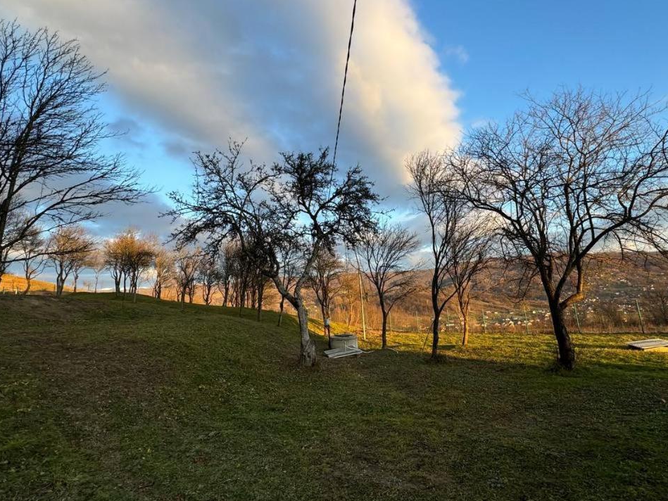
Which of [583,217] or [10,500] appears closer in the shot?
[10,500]

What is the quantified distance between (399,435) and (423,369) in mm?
7013

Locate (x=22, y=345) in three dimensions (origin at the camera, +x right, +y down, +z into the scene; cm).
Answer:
(-894, 268, 1099)

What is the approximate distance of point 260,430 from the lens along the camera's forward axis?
24.4 feet

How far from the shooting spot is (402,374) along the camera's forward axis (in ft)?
42.1

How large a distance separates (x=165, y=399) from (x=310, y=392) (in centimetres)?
378

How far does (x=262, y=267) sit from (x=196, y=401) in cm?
586

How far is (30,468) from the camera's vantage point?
5.25m

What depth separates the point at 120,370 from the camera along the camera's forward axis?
9726mm

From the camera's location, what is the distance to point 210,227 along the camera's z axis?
1408cm

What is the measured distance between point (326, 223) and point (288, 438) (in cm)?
852

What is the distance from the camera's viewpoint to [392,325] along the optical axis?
44.3m

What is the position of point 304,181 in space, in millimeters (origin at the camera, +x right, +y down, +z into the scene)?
(-1119, -2779, 13807)

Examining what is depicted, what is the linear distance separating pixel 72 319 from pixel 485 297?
97.8 ft

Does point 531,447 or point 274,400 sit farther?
point 274,400

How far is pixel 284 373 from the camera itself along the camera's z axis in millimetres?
12398

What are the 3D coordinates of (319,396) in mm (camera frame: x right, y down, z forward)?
(-356, 3995, 10090)

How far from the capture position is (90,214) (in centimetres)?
784

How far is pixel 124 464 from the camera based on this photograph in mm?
5686

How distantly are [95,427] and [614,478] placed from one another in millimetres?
8293

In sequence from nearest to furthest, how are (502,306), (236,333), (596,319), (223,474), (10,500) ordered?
(10,500) < (223,474) < (236,333) < (596,319) < (502,306)

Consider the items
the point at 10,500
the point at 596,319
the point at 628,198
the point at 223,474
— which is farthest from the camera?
the point at 596,319

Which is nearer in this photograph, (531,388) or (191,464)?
(191,464)
